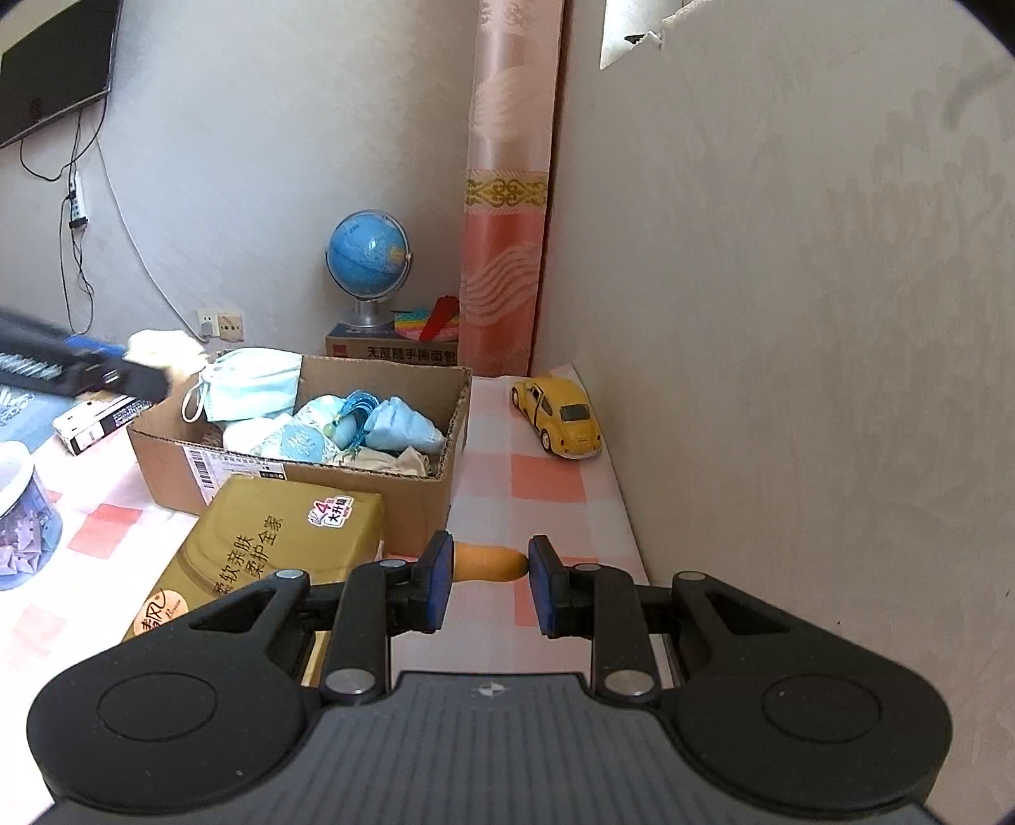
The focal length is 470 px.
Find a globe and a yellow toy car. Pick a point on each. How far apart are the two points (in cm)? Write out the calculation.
Globe: pixel (368, 256), depth ≈ 100.1 cm
Yellow toy car: pixel (555, 405), depth ≈ 39.0 cm
Difference across the image ≈ 51.2 cm
Depth difference = 100.1 − 39.0 = 61.1 cm
Distance = √(difference across the image² + depth difference²) = √(51.2² + 61.1²) = 79.7 cm
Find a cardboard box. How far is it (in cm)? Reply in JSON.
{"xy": [181, 471], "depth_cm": 26.2}
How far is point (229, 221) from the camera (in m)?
1.10
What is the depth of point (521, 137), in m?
0.70
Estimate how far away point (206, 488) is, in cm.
26.7
